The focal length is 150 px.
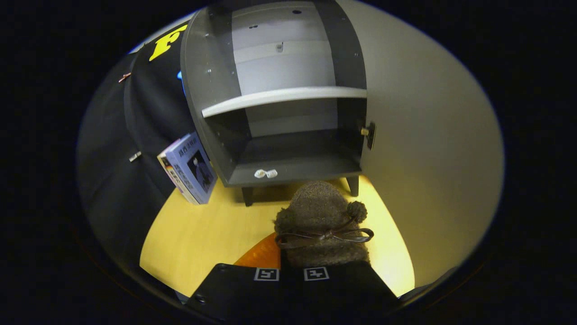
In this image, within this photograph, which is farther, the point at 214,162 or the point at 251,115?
the point at 251,115

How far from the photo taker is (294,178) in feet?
1.126

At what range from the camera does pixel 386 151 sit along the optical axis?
0.219 metres

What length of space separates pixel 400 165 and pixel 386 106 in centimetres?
11.2

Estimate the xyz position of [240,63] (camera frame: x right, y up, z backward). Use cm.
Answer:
(-18.2, 42.3, -37.1)

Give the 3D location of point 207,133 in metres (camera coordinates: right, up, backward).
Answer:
(-0.181, 0.085, -0.272)

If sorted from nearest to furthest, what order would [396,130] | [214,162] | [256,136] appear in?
[396,130]
[214,162]
[256,136]

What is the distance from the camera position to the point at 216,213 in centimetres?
43.1

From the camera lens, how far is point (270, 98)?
240mm

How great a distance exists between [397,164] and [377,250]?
23.5 centimetres

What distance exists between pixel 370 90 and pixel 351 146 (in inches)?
8.51

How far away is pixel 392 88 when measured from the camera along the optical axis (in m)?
0.151

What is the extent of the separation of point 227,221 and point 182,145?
31.4cm

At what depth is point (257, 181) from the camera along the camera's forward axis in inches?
13.67

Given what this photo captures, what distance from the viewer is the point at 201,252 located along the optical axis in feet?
0.987

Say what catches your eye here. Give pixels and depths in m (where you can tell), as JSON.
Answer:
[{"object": "fuzzy brown shoe", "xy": [321, 212]}, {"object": "light shelf", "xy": [284, 96], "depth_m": 0.237}, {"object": "blue book", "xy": [191, 169], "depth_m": 0.421}, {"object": "grey shoe cabinet", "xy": [212, 90], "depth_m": 0.278}]

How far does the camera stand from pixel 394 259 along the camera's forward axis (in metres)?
0.210

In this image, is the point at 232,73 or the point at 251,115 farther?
the point at 251,115
